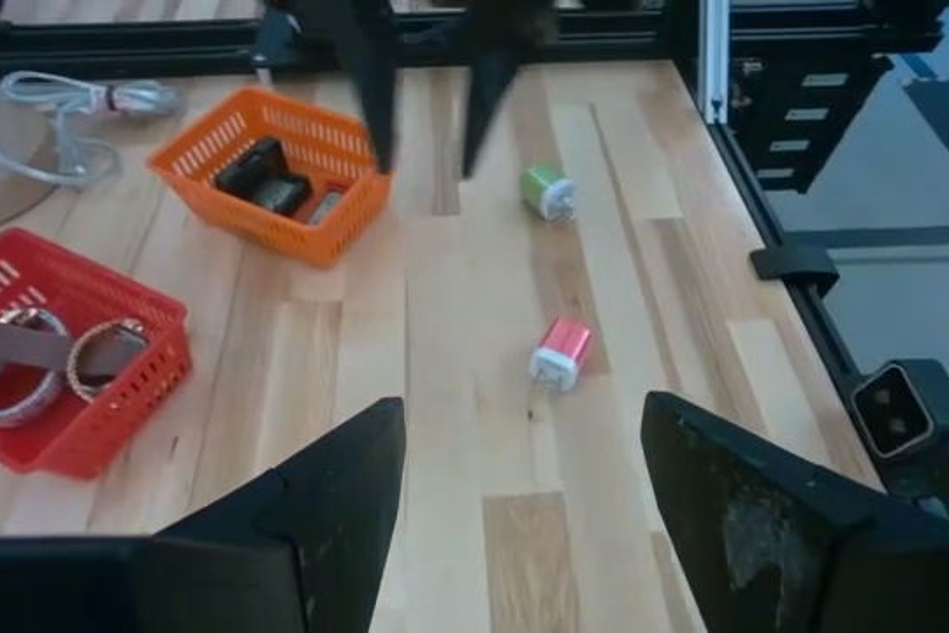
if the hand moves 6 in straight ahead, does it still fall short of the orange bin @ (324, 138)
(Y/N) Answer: Y
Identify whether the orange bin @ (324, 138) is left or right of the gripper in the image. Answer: left
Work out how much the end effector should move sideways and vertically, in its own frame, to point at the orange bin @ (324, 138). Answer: left by 5.3 in; up by 1.5 in
